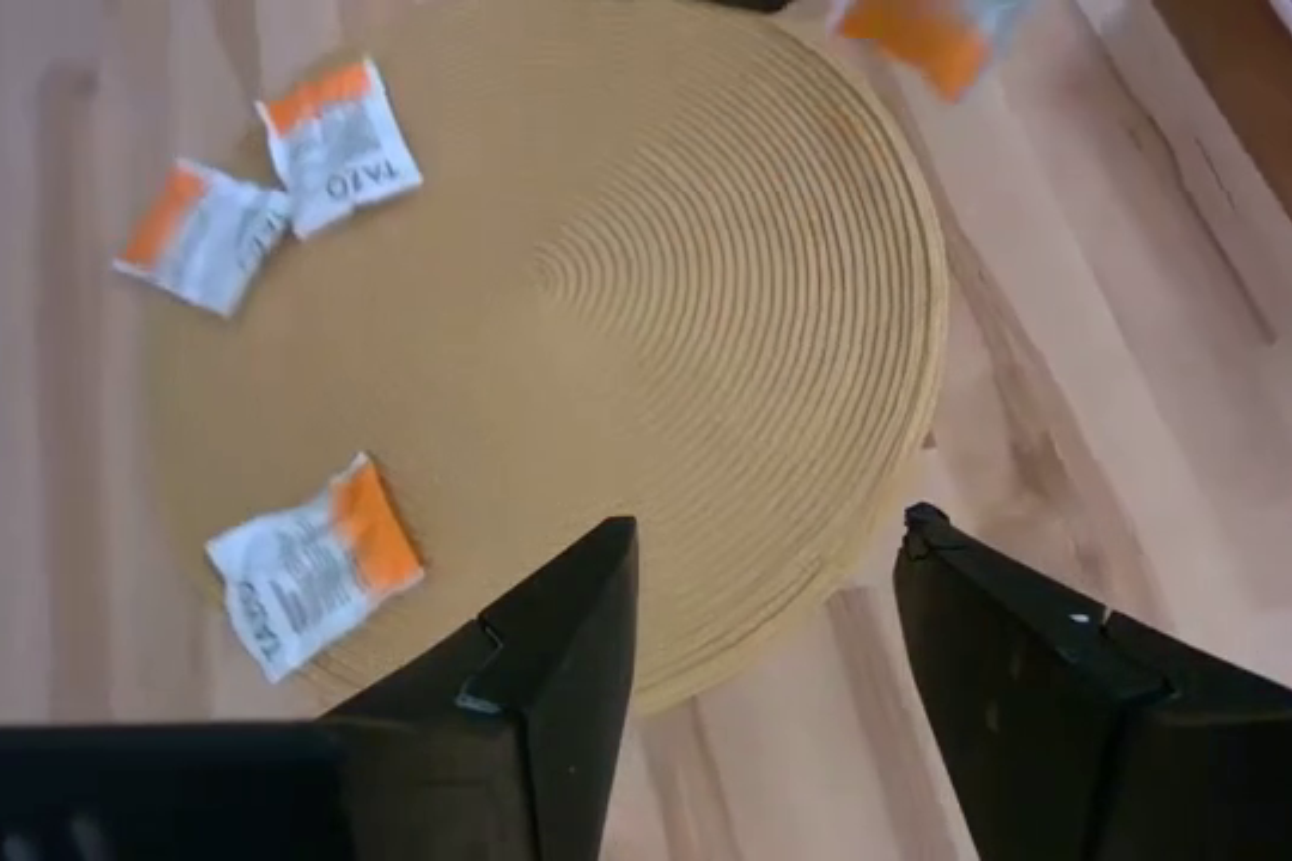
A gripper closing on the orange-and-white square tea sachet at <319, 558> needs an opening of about 7.8 cm.
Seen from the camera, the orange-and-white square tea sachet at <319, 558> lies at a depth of 31.5 cm.
